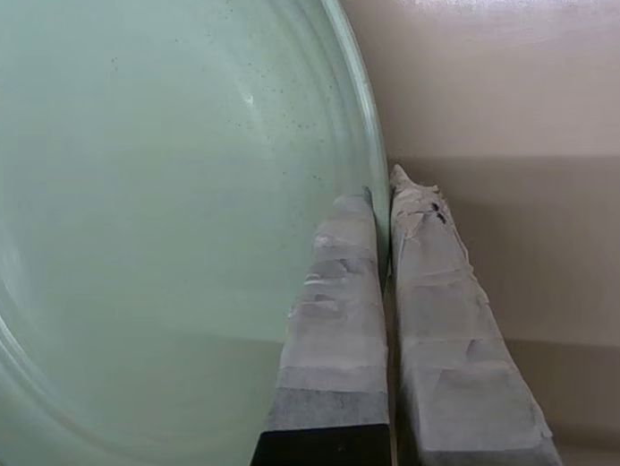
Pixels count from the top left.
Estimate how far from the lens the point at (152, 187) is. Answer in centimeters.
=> The camera is 18 centimeters from the point at (152, 187).
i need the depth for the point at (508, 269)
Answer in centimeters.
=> 16 centimeters or so.
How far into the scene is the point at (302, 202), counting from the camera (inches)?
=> Estimated at 6 inches.
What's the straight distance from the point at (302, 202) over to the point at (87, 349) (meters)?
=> 0.10 meters
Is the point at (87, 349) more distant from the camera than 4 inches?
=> yep
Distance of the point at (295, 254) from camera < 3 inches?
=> nope
